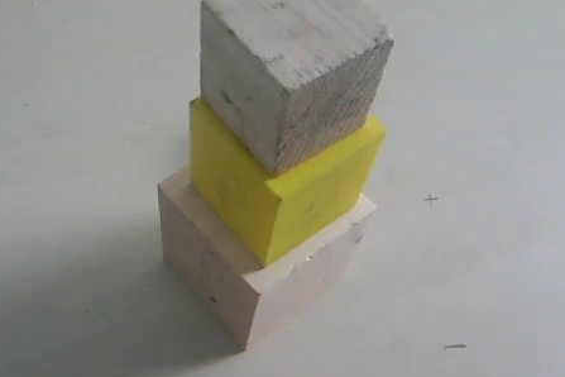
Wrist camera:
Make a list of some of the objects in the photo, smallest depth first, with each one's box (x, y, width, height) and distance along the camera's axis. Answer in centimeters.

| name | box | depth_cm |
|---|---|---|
| yellow block | [190, 99, 196, 167] | 25.2 |
| light pink wooden block | [158, 168, 217, 181] | 29.7 |

